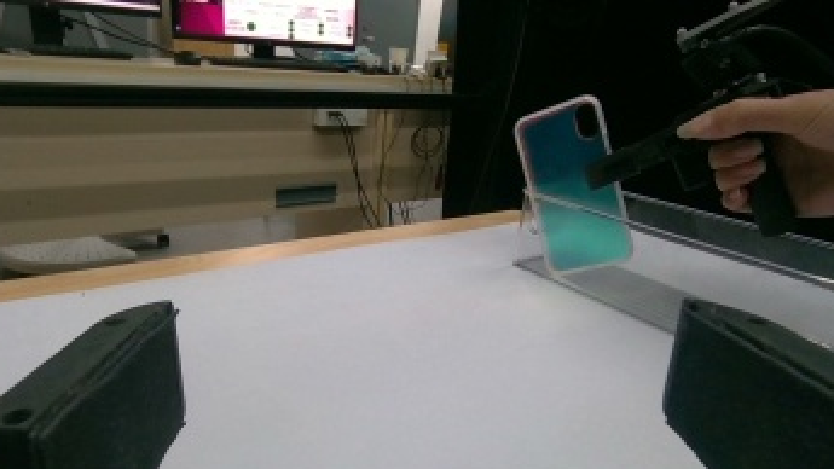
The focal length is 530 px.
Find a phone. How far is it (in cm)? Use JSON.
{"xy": [559, 134], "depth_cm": 45.7}
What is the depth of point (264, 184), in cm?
154.0
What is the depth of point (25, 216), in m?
1.24
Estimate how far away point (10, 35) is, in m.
1.62
